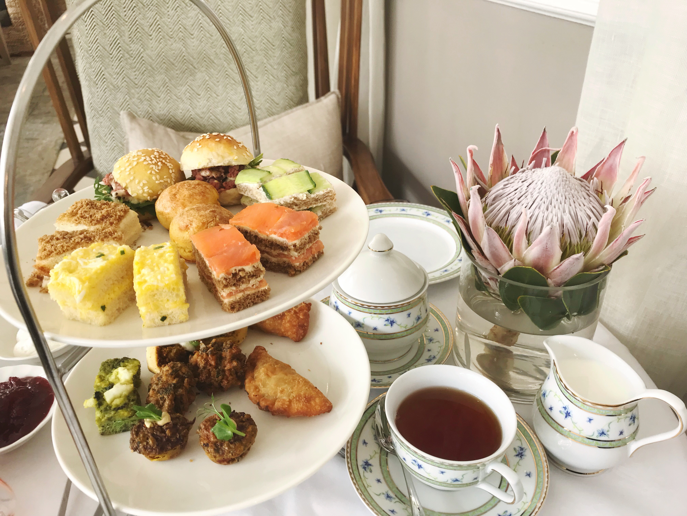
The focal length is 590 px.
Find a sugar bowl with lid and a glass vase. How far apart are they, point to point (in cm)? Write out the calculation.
Sugar bowl with lid: at (382, 299), depth ≈ 50.6 cm
Glass vase: at (518, 327), depth ≈ 48.3 cm
Difference across the image ≈ 11.2 cm
Depth difference = 50.6 − 48.3 = 2.3 cm
Straight-line distance = √(difference across the image² + depth difference²) = √(11.2² + 2.3²) = 11.4 cm
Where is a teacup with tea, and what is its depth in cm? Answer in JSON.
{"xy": [453, 429], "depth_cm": 44.9}
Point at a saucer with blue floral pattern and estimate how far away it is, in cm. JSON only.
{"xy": [418, 352], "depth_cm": 55.9}
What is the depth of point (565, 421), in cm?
43.1
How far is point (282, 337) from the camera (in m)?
0.545
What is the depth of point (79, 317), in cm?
37.9
